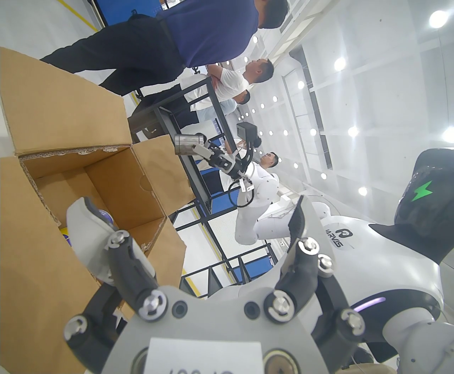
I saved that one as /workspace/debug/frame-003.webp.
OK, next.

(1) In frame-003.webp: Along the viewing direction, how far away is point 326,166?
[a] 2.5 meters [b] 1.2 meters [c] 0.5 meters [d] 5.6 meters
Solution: d
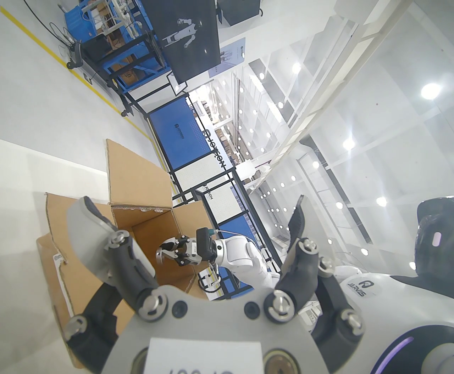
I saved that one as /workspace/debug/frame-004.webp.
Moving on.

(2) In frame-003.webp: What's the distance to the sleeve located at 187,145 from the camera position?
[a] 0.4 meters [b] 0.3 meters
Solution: a
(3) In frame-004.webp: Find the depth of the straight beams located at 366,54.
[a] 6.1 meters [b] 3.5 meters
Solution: b
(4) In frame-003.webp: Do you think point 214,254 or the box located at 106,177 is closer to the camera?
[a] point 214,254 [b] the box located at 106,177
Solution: b
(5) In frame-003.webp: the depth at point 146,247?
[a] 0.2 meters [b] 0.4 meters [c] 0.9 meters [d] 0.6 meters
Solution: b
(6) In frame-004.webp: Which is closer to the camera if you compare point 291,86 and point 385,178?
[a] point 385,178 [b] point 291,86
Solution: a
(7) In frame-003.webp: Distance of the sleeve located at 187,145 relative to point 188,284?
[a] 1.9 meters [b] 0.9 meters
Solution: a
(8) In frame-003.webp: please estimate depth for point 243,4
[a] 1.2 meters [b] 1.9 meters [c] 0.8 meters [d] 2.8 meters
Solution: c
